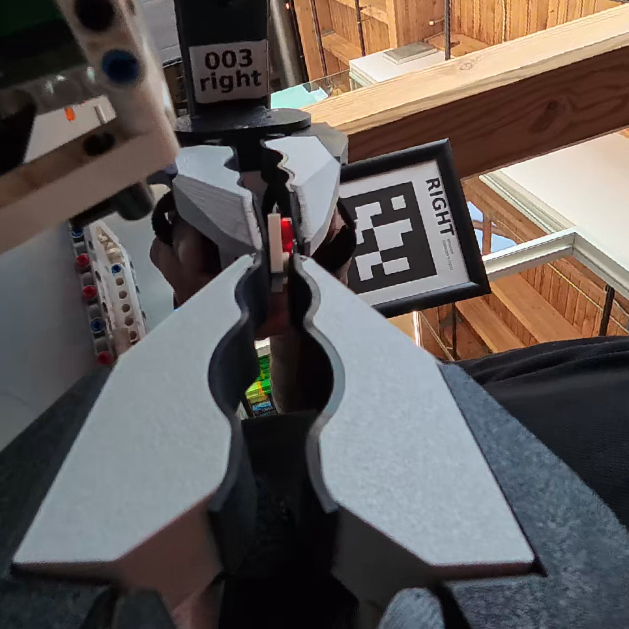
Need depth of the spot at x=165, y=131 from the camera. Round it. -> Close to 8 centimeters.
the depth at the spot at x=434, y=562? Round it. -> Around 6 centimeters.
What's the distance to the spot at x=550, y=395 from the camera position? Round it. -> Looks like 34 centimeters.
